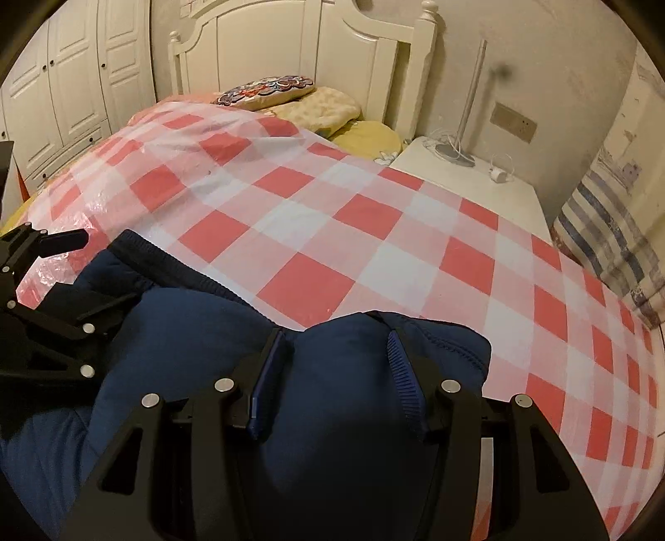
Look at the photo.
Q: Does pixel (166, 365) or pixel (370, 127) sit farther from the camera?
A: Pixel (370, 127).
Q: How far is pixel (198, 268) from where the picture was taken? I need it in centimeters.
A: 20.3 cm.
Q: Please report the distance between the lens and pixel (119, 257). I need it in centimeters.
A: 13.9 cm.
